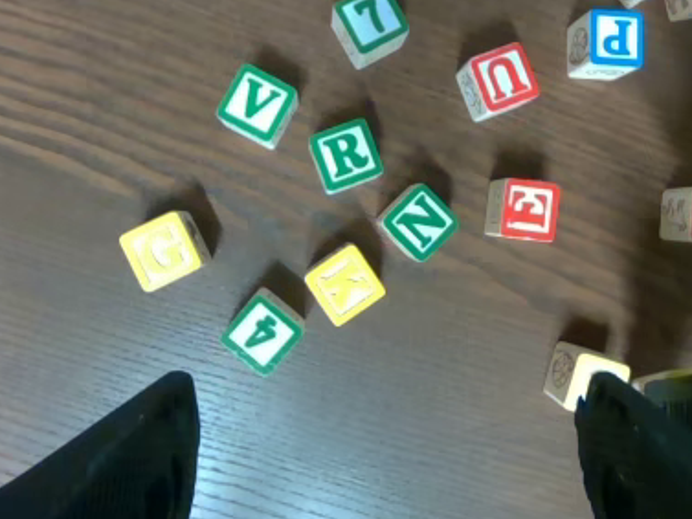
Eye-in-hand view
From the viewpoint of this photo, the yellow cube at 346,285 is 12 in away.
